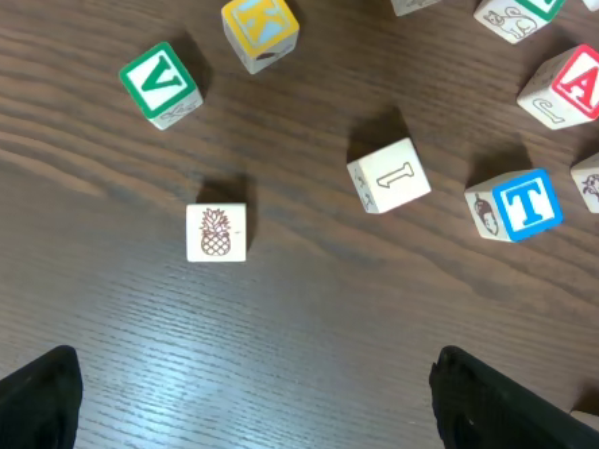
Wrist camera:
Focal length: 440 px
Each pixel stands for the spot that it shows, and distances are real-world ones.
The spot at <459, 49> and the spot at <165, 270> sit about 212 millimeters from each other.
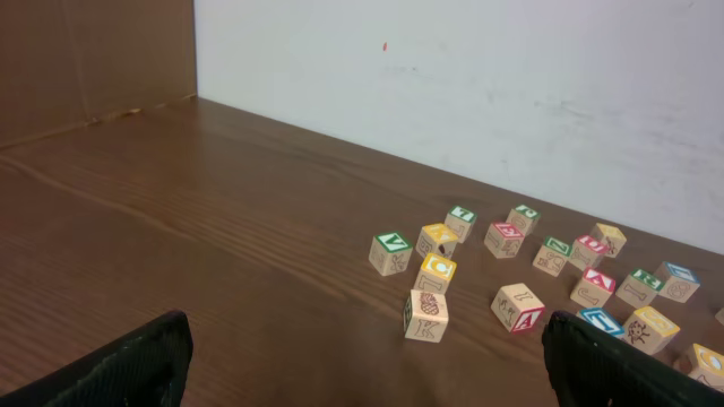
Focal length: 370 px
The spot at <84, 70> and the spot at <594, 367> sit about 651 millimeters from each other.
